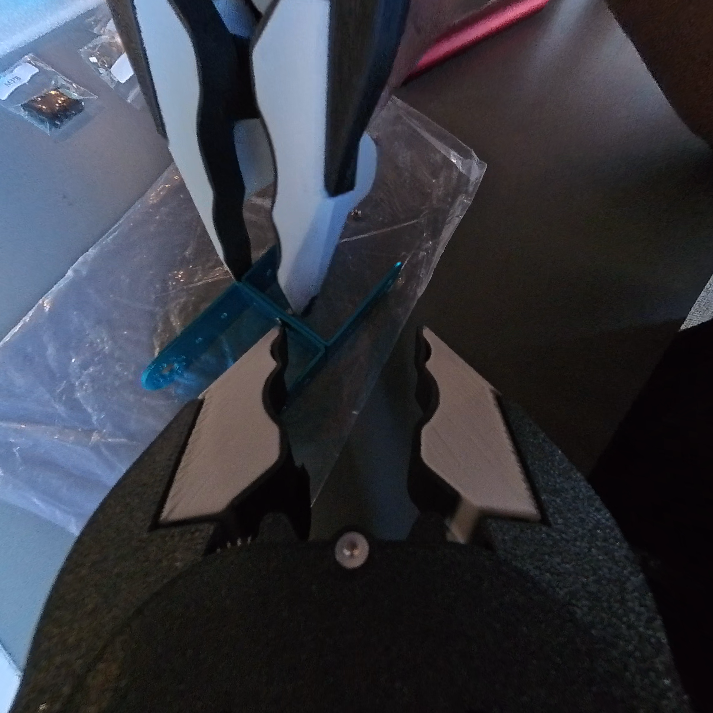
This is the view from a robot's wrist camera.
1. Estimate the real-world distance between pixel (x=306, y=284) and pixel (x=620, y=385).
[A] 0.589 metres
[B] 1.044 metres
[C] 0.188 metres
[D] 0.333 metres
C
2. I need to know: is pixel (x=685, y=649) nearer the camera than pixel (x=620, y=385) is?
[A] Yes
[B] No
A
3. How far off is pixel (x=254, y=114) from whoever took this picture?
[A] 0.118 metres
[B] 0.207 metres
[C] 0.363 metres
A
4. distance from camera to pixel (x=543, y=482)?
[A] 0.067 metres
[B] 0.047 metres
A
5. Depth-wise, pixel (x=364, y=81) or pixel (x=635, y=493): which comes first?
[A] pixel (x=364, y=81)
[B] pixel (x=635, y=493)
A
6. How far off is pixel (x=685, y=649) from pixel (x=254, y=114)?
[A] 0.268 metres
[B] 0.473 metres
A
7. Is the separation between pixel (x=306, y=284) and the camera under 0.3 metres?
[A] Yes
[B] No
A
